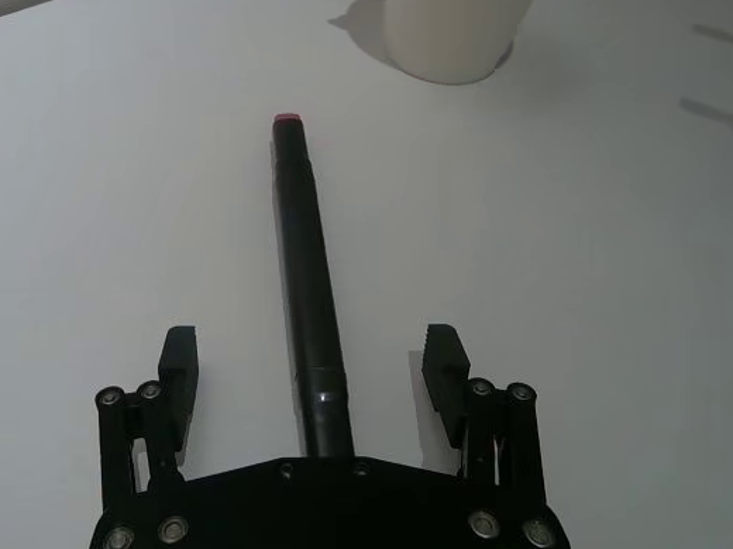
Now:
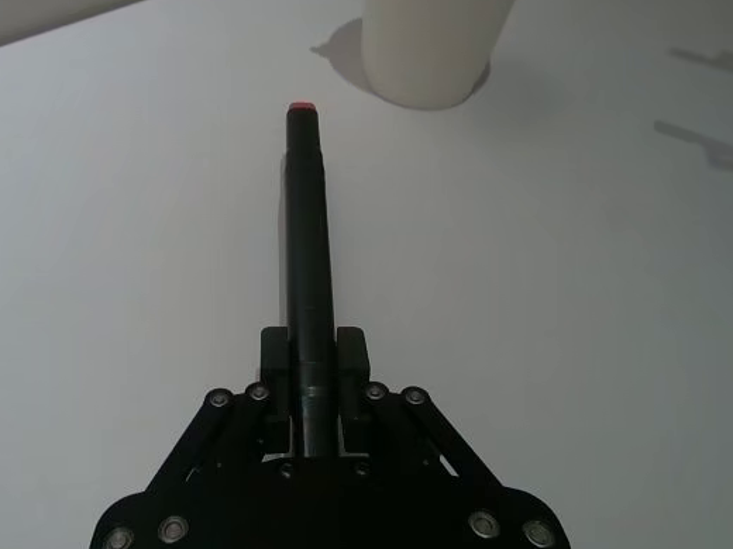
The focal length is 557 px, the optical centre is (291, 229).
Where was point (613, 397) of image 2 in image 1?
[656, 381]
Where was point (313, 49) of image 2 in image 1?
[330, 21]
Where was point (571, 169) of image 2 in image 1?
[599, 148]
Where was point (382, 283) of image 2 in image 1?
[413, 265]
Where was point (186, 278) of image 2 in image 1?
[209, 260]
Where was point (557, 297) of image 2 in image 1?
[592, 279]
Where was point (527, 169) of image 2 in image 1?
[555, 147]
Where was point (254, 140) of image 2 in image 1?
[272, 116]
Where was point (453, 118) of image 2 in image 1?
[476, 95]
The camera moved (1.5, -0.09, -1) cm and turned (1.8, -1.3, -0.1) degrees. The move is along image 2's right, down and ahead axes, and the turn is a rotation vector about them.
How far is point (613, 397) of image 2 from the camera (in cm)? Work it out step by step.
In image 1: (656, 381)
Lens distortion: small
Corrected for the turn = (656, 381) rotated by (-1.8, 1.3, 0.1) degrees = (678, 403)
Shift in x = 678 - 613 = 65 px
Pixels from centre = 678 - 291 = 387 px
Depth = (focal length × move right - pixels from centre × move ahead) / shift = (557 × 1.5 - 387 × (-1)) / 65 = (835.5 - (-387)) / 65 = 1222.5 / 65 = 18.8 cm
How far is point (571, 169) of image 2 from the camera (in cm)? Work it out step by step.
In image 1: (599, 148)
Lens distortion: small
Corrected for the turn = (599, 148) rotated by (-1.8, 1.3, 0.1) degrees = (615, 165)
Shift in x = 615 - 571 = 44 px
Pixels from centre = 615 - 291 = 324 px
Depth = (focal length × move right - pixels from centre × move ahead) / shift = (557 × 1.5 - 324 × (-1)) / 44 = (835.5 - (-324)) / 44 = 1159.5 / 44 = 26.4 cm
